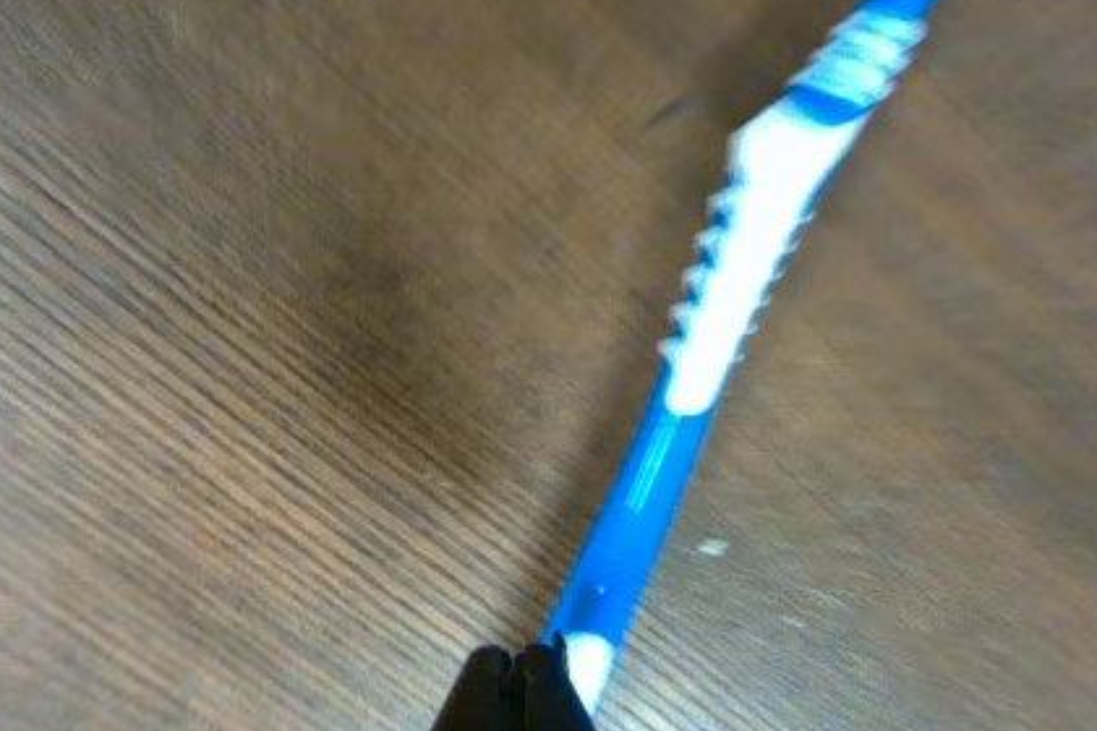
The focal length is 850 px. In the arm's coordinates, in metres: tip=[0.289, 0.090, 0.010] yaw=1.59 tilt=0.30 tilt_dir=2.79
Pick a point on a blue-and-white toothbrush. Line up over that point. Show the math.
Blue-and-white toothbrush: pixel (790, 144)
Where the gripper would land: (497, 603)
Gap right in the picture ≈ 0.033 m
Gap up in the picture ≈ 0.060 m
Picture right, in the arm's axes = (cos(yaw), sin(yaw)) = (cos(1.59), sin(1.59)) = (-0.019, 1.000)
Picture up, in the arm's axes = (-sin(yaw), cos(yaw)) = (-1.000, -0.019)
Move = gap right × picture right + gap up × picture up = 0.033 × (-0.019, 1.000) + 0.060 × (-1.000, -0.019) = (-0.061, 0.032) m
Goal = tip + move = (0.289, 0.090) + (-0.061, 0.032) = (0.228, 0.122) m
Length of the move = √((-0.061)² + 0.032²) = 0.069 m
Lined up already (within 0.02 m)? 0.069 ≥ 0.02, so no
